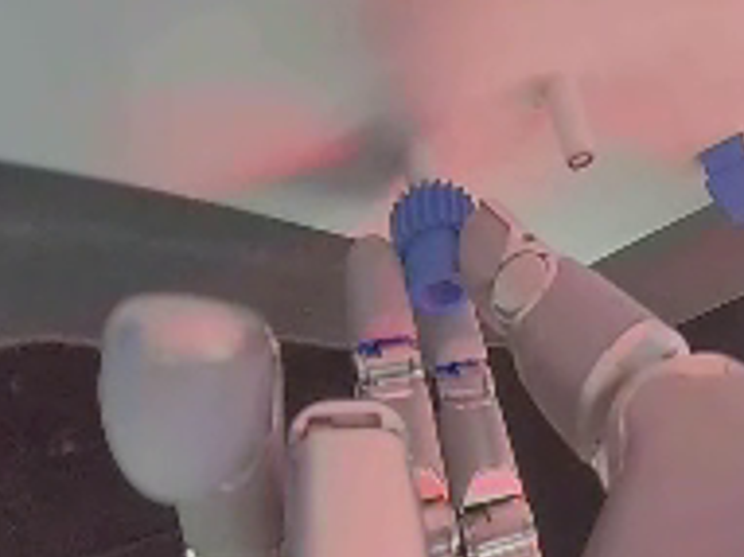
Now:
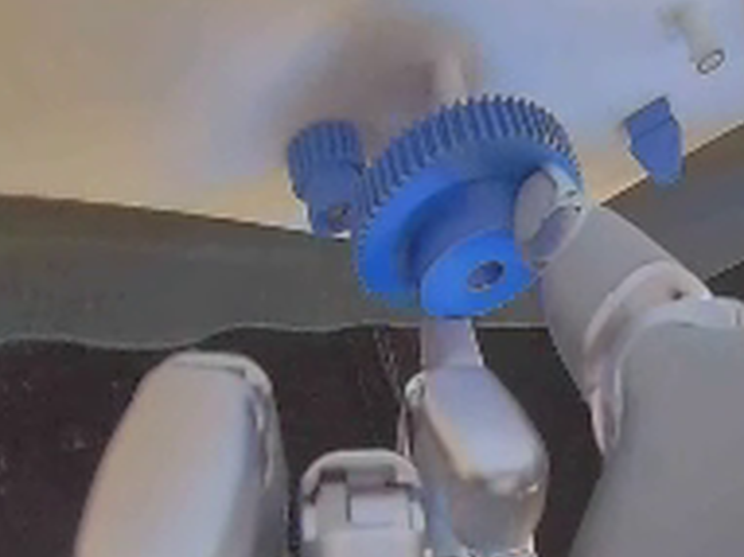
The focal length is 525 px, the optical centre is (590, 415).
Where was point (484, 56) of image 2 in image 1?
[599, 77]
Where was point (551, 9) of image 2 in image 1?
[674, 39]
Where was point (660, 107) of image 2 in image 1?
[737, 143]
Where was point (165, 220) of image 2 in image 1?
[221, 217]
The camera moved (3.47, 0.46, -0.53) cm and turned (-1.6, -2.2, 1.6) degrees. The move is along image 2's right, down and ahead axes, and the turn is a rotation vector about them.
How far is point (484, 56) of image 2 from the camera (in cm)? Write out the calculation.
Same point in image 1: (599, 77)
Lens distortion: too large to triangulate
Depth ~ 13.1 cm
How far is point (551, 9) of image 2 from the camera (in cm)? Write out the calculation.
Same point in image 1: (674, 39)
Lens distortion: too large to triangulate
Depth ~ 12.4 cm
